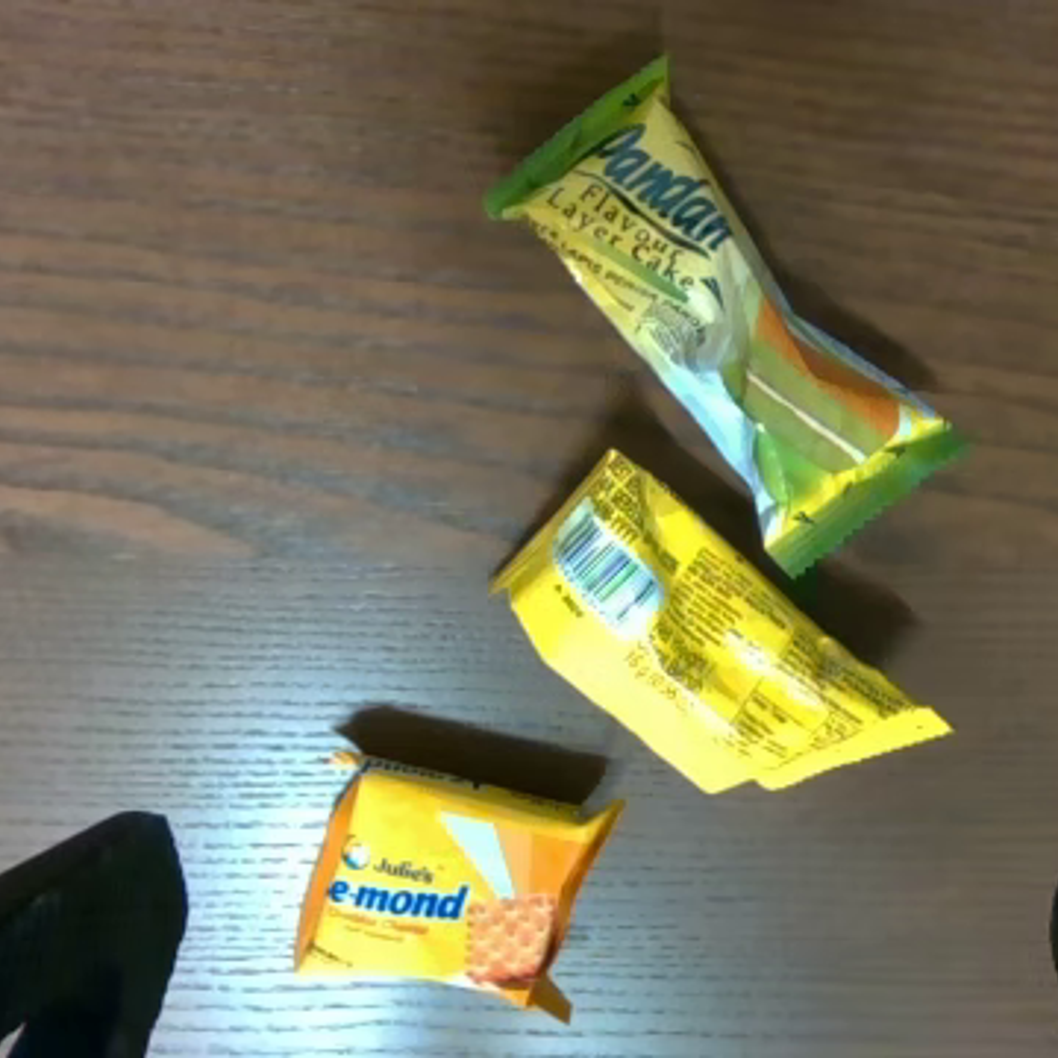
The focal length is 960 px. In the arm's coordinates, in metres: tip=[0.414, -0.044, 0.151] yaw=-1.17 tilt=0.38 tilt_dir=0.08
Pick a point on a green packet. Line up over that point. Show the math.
Green packet: at (824, 430)
Going straight down, the gripper lands at: (538, 613)
Error right in the picture ≈ 0.064 m
Error up in the picture ≈ 0.044 m
Picture right, in the arm's axes = (cos(yaw), sin(yaw)) = (cos(-1.17), sin(-1.17)) = (0.390, -0.921)
Picture up, in the arm's axes = (-sin(yaw), cos(yaw)) = (0.921, 0.390)
Move = error right · picture right + error up · picture up = 0.064 · (0.390, -0.921) + 0.044 · (0.921, 0.390) = (0.065, -0.042) m
Target = tip + move = (0.414, -0.044) + (0.065, -0.042) = (0.479, -0.086) m
Length of the move = √(0.065² + (-0.042)²) = 0.077 m
Lined up already (within 0.02 m)? 0.077 ≥ 0.02, so no
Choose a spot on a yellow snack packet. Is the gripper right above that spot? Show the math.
Yellow snack packet: at (653, 615)
Going straight down, the gripper lands at: (538, 613)
Error right in the picture ≈ 0.026 m
Error up in the picture ≈ 0.001 m
Picture right, in the arm's axes = (cos(yaw), sin(yaw)) = (cos(-1.17), sin(-1.17)) = (0.390, -0.921)
Picture up, in the arm's axes = (-sin(yaw), cos(yaw)) = (0.921, 0.390)
Move = error right · picture right + error up · picture up = 0.026 · (0.390, -0.921) + 0.001 · (0.921, 0.390) = (0.011, -0.024) m
Target = tip + move = (0.414, -0.044) + (0.011, -0.024) = (0.425, -0.068) m
Length of the move = √(0.011² + (-0.024)²) = 0.026 m
Lined up (within 0.02 m)? 0.026 ≥ 0.02, so no
